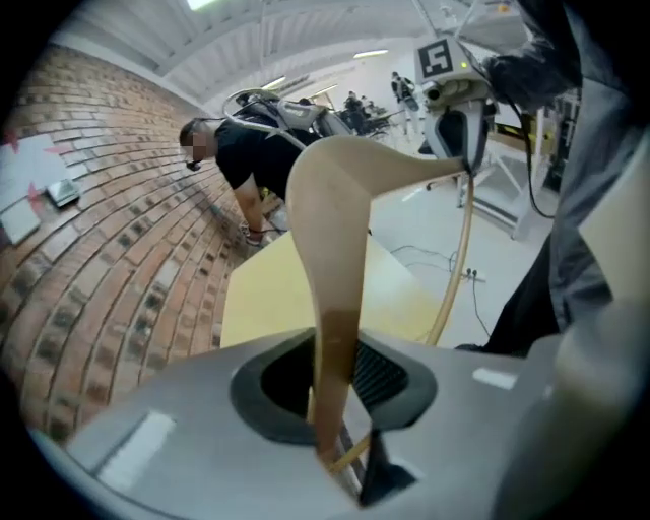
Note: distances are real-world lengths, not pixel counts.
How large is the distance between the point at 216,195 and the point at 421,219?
1748mm

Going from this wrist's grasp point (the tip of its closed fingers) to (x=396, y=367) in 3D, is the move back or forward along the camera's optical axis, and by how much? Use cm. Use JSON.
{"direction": "back", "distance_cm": 5.2}

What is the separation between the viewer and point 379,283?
326 millimetres

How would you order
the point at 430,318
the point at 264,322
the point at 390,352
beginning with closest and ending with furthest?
the point at 390,352 → the point at 430,318 → the point at 264,322

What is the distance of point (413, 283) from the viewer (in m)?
0.293

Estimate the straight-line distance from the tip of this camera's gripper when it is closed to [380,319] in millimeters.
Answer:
199

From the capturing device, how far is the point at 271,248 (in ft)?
2.243

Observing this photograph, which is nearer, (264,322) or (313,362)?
(313,362)

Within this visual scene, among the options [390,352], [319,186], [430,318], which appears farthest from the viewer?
[430,318]

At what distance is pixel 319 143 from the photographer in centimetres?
9.3

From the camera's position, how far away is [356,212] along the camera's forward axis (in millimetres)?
97

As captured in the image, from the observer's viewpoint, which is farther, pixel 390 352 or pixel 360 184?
pixel 360 184

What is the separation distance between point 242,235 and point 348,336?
1219 mm

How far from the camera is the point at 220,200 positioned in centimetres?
101.8

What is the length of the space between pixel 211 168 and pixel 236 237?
2.766 ft

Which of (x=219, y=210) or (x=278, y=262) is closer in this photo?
(x=278, y=262)

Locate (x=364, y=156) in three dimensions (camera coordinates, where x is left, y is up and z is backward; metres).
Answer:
(-0.025, 0.073, -0.098)

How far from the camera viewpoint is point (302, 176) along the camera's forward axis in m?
0.092

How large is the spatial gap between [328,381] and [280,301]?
0.379 metres

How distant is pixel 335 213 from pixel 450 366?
9.8cm

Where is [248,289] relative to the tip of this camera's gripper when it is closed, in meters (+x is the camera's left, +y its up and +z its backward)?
(0.329, -0.076, -0.444)

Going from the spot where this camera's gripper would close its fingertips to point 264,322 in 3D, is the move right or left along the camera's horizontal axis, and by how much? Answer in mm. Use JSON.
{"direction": "left", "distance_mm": 201}

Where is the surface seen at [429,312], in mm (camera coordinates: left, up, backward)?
(-182, -102, -246)

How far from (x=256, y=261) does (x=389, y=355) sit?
2.327 ft

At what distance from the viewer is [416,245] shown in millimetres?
1130

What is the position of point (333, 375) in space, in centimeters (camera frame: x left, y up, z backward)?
(-0.3, -8.6, -9.5)

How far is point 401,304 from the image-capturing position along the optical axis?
0.280 metres
